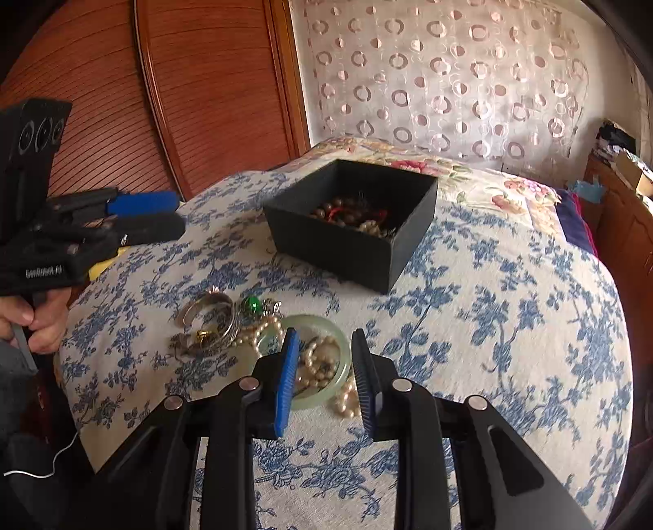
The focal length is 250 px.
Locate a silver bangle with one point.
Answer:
(212, 314)

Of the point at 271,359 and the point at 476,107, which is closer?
the point at 271,359

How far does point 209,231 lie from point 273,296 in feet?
0.550

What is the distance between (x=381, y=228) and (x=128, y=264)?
35.9 cm

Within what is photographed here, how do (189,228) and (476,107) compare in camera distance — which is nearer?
(189,228)

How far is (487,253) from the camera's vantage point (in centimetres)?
22.1

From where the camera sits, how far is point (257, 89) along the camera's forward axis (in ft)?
3.075

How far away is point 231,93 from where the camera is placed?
83.1 centimetres

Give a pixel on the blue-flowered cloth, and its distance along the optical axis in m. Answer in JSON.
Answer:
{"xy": [510, 326], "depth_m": 0.159}

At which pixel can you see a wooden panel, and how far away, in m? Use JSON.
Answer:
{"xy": [184, 102], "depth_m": 0.671}

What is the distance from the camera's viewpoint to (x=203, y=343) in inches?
7.28

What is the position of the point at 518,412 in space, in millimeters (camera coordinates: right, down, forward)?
(130, 92, 112)

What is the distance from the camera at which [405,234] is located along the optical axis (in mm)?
181

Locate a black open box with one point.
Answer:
(351, 220)

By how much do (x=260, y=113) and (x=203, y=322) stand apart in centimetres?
118.2

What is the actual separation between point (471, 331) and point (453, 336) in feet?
0.054

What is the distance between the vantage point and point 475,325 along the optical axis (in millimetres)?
167

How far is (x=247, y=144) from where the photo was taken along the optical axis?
103.5 centimetres

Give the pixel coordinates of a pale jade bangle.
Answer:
[327,359]

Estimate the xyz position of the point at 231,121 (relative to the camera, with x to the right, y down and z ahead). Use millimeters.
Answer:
(-414, -679, 901)

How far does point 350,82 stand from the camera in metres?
1.634

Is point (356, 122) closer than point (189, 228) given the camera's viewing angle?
No
